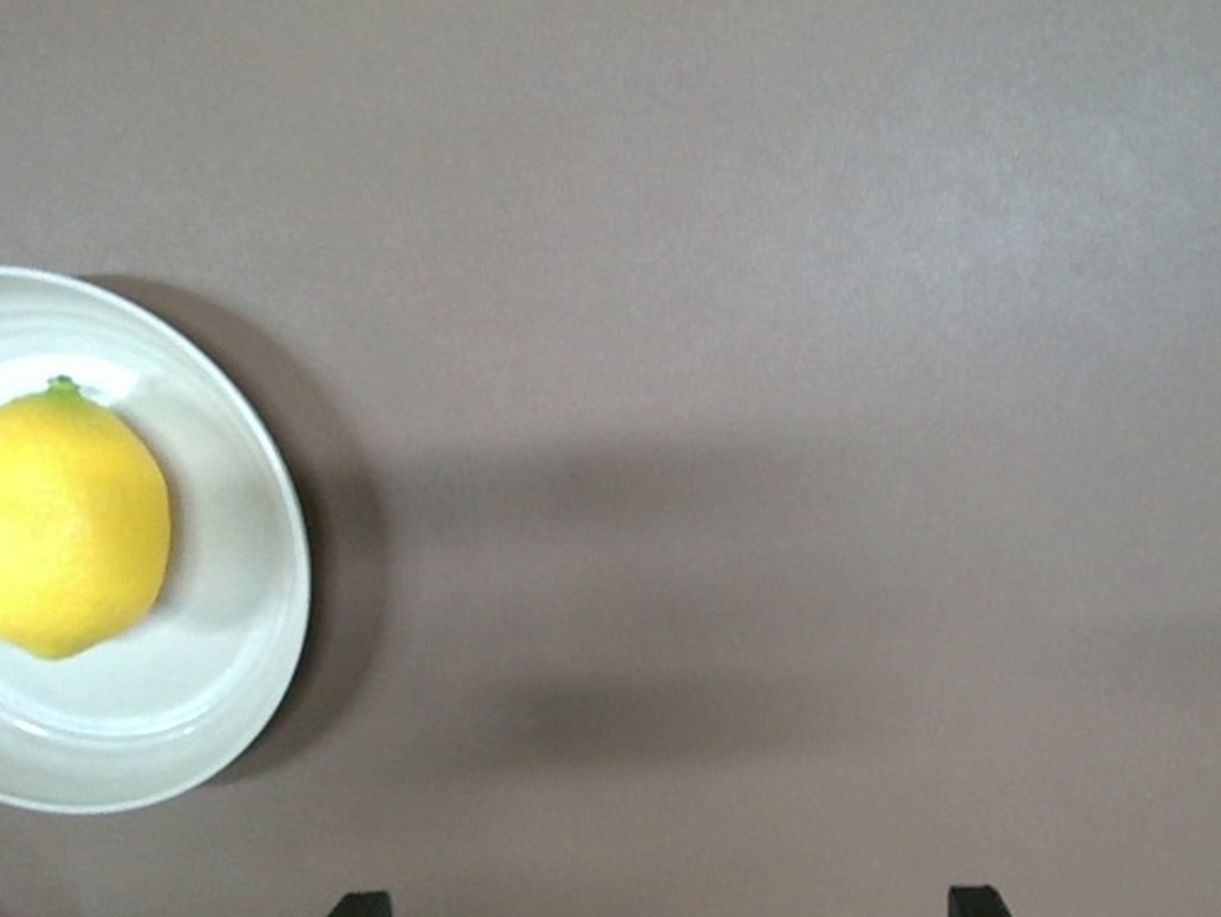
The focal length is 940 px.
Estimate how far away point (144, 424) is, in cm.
34.0
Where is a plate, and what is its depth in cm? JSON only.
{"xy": [220, 677], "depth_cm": 35.8}
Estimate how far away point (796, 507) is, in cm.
33.8
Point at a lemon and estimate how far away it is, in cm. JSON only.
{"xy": [52, 519], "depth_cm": 29.1}
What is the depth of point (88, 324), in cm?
32.6
